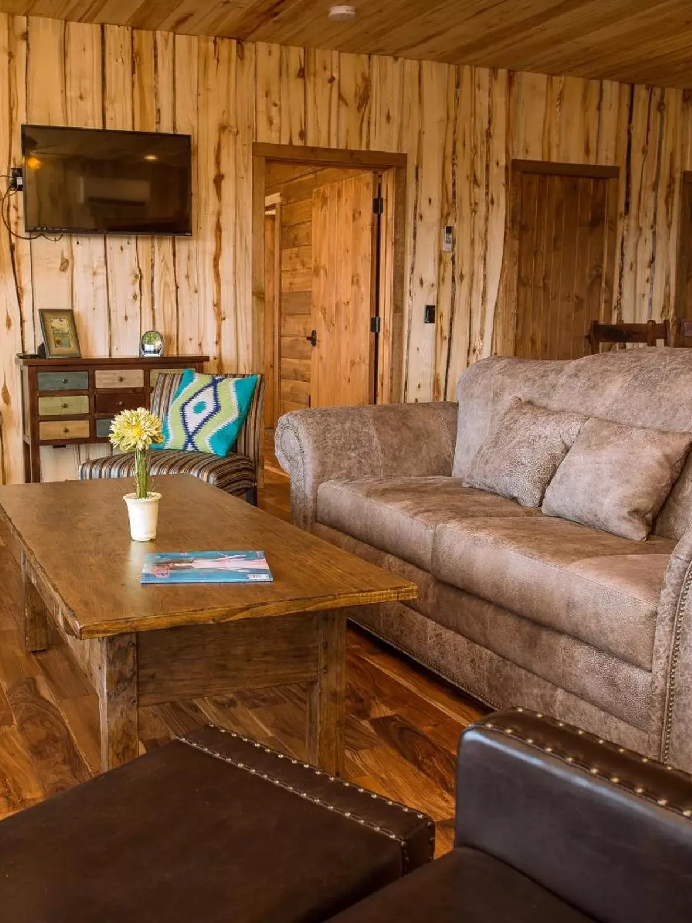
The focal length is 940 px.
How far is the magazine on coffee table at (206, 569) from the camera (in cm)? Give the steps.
Edge pixels: (141, 568), (269, 566)
True size ≈ 27.3 cm
Size in pixels = √((269 - 141)² + (568 - 566)²) = 128 px
Distance from the camera = focal length × true size / size in pixels = 940 × 27.3 / 128 = 200.5 cm
